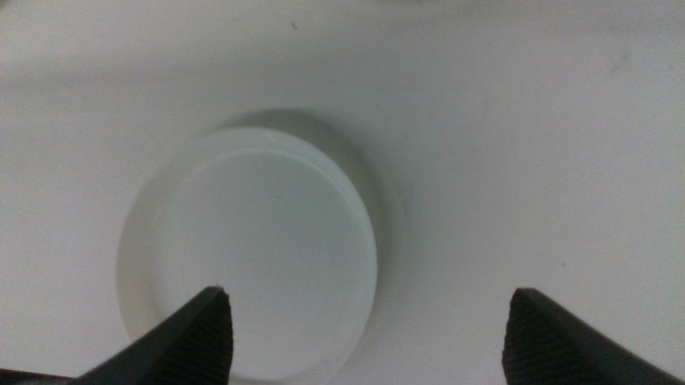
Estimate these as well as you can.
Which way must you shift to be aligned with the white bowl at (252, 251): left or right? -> left
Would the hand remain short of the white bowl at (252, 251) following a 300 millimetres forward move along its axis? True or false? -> false
